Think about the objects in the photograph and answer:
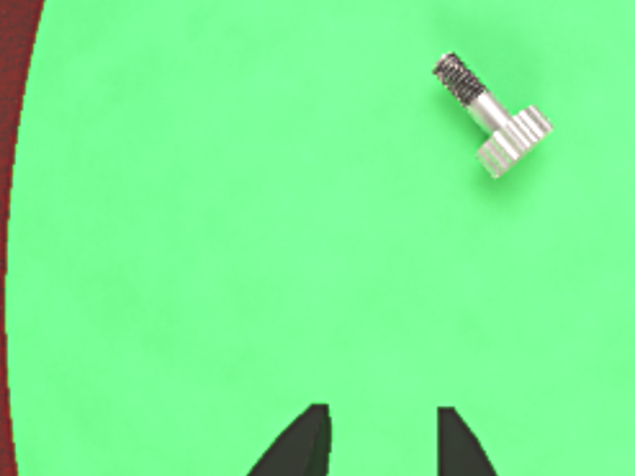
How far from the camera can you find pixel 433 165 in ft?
1.109

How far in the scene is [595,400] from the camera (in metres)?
0.307

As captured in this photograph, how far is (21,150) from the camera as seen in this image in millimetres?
410

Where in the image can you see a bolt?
(492, 117)

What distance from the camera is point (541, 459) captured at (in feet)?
1.025

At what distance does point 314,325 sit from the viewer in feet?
1.143

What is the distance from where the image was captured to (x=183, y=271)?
1.214ft

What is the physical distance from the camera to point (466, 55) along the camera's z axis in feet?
1.108

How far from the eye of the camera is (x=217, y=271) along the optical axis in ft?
1.197
